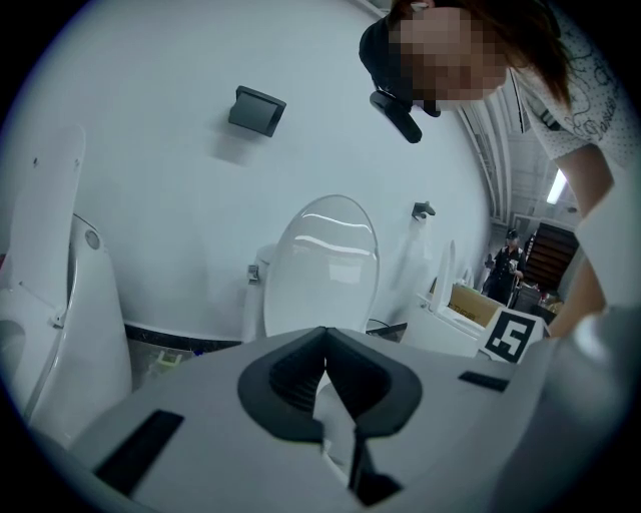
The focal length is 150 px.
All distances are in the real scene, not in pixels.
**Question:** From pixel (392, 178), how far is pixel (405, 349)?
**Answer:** About 94.2 cm apart.

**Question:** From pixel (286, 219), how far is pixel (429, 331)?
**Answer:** About 114.5 cm apart.

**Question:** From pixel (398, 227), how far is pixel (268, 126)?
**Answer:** About 88.9 cm apart.

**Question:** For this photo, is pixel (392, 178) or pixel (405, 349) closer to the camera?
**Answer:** Pixel (405, 349) is in front.

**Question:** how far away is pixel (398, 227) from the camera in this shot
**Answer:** About 91.5 cm.

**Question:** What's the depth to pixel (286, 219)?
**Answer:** 59.4 cm.

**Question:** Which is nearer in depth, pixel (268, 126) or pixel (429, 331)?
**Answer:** Pixel (268, 126) is nearer.

